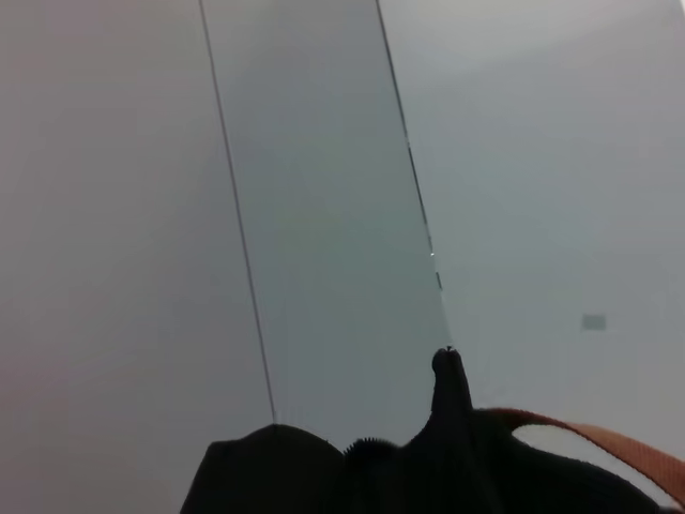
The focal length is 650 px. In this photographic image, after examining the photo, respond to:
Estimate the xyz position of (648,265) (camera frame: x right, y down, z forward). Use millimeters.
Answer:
(414, 7, 873)

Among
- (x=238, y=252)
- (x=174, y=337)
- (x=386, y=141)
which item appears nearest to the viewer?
(x=174, y=337)

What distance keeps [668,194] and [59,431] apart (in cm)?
77.3

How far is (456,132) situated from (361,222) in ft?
0.800

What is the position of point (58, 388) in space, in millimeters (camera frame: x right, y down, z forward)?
(-212, 98, 503)

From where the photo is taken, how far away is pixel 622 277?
88.9cm

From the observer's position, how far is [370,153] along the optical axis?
0.963m

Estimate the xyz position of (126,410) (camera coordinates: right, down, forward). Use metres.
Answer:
(-0.177, 0.128, 0.556)

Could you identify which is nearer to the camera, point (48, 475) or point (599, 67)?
point (48, 475)

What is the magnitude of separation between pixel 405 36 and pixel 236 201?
0.526 meters

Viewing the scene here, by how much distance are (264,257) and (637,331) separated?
512mm

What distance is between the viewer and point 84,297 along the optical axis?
53.6cm

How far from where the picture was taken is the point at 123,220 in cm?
57.7

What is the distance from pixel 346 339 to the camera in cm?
81.6

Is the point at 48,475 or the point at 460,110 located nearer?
the point at 48,475

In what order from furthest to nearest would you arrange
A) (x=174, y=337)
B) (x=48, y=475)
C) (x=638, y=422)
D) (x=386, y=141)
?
1. (x=386, y=141)
2. (x=638, y=422)
3. (x=174, y=337)
4. (x=48, y=475)

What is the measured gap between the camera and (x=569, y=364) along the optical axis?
0.919 meters

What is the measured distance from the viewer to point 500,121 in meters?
0.987

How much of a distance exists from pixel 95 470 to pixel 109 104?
31.4 centimetres

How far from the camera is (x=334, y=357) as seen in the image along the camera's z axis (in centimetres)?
79.2

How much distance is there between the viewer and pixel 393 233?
95.8cm

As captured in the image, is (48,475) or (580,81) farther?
(580,81)

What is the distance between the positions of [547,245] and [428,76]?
334 mm
